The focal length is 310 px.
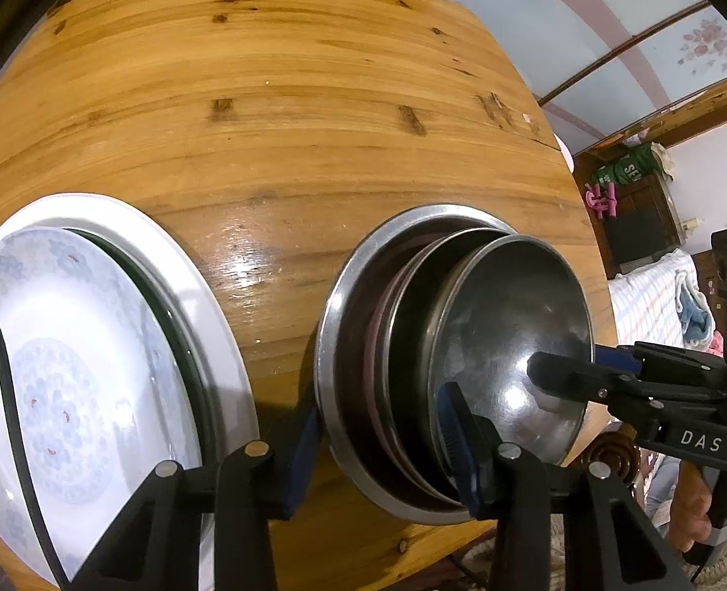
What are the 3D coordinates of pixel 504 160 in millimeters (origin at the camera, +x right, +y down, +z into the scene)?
(127, -125, 248)

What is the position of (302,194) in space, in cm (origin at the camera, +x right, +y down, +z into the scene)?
(-3.5, -5.7, 16.9)

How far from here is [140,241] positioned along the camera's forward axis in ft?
0.377

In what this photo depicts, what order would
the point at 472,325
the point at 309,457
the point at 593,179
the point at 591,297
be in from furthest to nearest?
1. the point at 593,179
2. the point at 591,297
3. the point at 472,325
4. the point at 309,457

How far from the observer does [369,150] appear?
19.3 cm

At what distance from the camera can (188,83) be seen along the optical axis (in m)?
0.154

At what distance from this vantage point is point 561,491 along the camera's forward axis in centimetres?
5.5

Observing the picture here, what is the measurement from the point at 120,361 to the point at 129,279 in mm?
40

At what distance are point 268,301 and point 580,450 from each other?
0.999ft

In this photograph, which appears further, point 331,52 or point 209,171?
point 331,52

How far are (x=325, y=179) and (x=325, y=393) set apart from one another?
0.126 meters

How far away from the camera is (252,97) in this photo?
6.66 inches

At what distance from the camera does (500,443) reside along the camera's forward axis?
0.075 m

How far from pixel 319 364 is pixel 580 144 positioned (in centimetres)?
207.3

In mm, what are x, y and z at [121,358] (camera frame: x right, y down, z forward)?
(-105, 25, 104)

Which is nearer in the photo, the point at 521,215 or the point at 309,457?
the point at 309,457

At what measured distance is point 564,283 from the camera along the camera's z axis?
13.1 centimetres

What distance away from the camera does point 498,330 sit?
0.138m

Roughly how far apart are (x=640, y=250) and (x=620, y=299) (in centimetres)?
132.1

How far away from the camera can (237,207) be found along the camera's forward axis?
154 millimetres

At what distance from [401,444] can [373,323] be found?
0.145 ft

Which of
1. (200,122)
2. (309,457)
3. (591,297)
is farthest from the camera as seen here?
(591,297)
